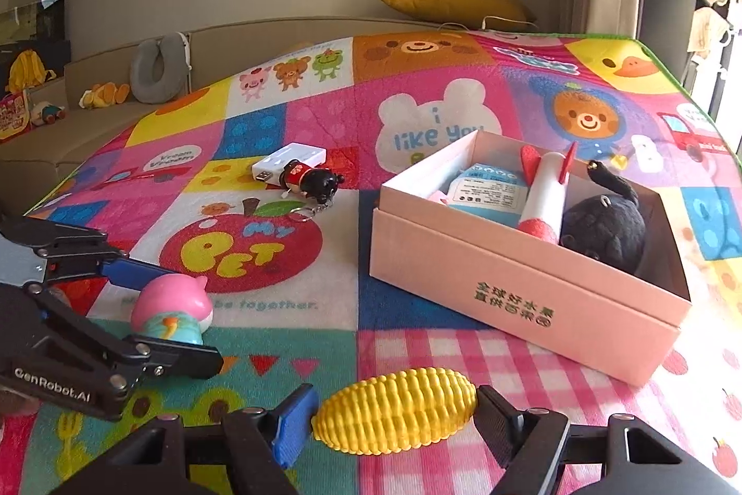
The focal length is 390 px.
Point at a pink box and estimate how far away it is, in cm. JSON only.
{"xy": [612, 321], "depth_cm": 19.6}
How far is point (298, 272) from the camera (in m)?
0.27
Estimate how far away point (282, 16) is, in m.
1.11
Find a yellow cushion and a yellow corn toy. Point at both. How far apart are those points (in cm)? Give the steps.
Yellow cushion: pixel (430, 1), depth ≈ 82.7 cm
Yellow corn toy: pixel (413, 408), depth ≈ 11.3 cm
Difference in the image plane ≈ 84.9 cm
Depth difference = 82.7 − 11.3 = 71.4 cm
Total distance = √(difference in the image plane² + depth difference²) = √(84.9² + 71.4²) = 110.9 cm
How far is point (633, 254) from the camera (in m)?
0.24
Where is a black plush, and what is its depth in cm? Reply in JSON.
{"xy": [603, 226], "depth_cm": 23.3}
